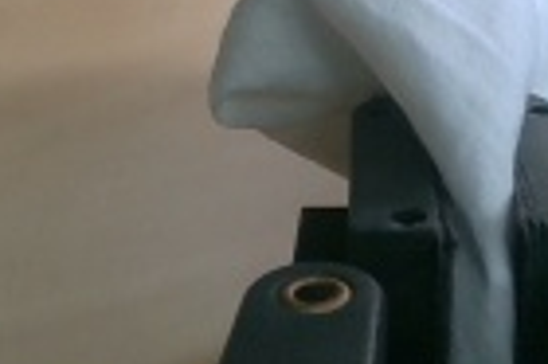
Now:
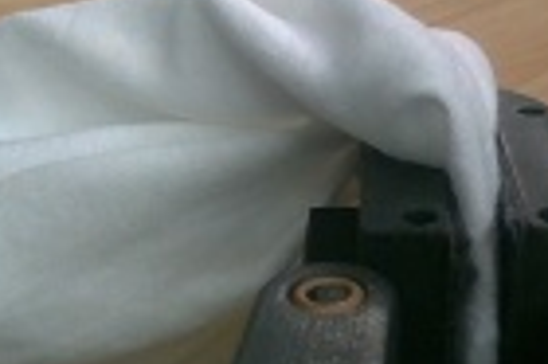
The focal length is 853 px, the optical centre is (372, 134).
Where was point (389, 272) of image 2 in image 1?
on the gripper
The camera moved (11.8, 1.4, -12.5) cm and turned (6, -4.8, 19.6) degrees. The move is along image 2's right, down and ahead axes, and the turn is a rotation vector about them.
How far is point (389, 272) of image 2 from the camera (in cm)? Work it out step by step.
Same point in image 1: it moves with the camera, so can't triangulate
Depth ≈ 8.1 cm
